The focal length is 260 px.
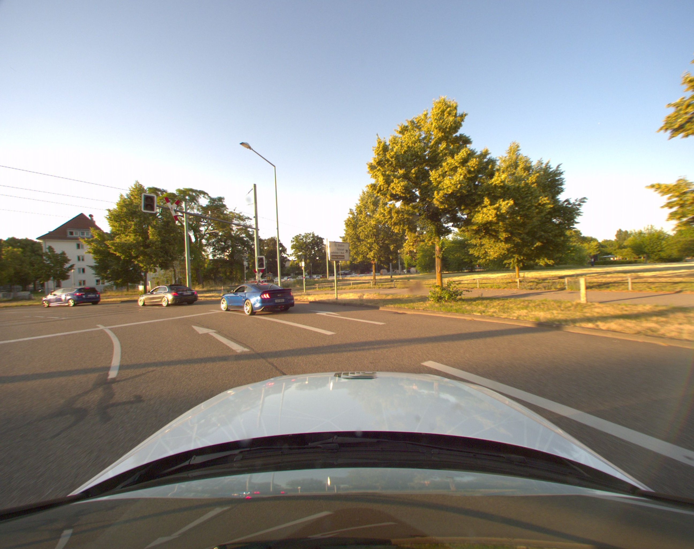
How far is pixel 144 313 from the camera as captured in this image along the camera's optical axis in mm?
13546

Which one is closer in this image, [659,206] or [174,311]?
[659,206]

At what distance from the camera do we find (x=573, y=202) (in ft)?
48.1

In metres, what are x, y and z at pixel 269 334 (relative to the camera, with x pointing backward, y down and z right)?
(-6.95, 1.63, -2.21)

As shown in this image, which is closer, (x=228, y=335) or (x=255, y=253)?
(x=228, y=335)

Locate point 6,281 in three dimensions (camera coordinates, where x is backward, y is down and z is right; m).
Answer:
(-64.86, 2.01, -86.33)

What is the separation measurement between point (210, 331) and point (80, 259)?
75229 millimetres

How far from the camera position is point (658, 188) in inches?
254

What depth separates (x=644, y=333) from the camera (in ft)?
17.3

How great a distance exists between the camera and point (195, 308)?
1499cm

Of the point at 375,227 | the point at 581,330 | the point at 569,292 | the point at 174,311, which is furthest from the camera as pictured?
the point at 375,227

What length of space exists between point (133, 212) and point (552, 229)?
34.0 metres

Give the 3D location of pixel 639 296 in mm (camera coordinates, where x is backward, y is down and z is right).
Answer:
(-9988, 901, 11054)

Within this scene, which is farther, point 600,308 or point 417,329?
point 600,308

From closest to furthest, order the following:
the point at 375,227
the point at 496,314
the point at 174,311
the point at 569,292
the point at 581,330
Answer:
1. the point at 581,330
2. the point at 496,314
3. the point at 569,292
4. the point at 174,311
5. the point at 375,227

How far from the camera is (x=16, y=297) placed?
3716 centimetres

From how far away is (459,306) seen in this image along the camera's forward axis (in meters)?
10.0

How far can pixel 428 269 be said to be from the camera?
55706 millimetres

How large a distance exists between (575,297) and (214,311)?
16283 mm

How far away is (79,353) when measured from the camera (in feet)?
18.8

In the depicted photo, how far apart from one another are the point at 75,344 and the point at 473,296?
1487 cm

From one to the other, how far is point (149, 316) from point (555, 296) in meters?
18.3

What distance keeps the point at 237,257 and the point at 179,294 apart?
86.1ft
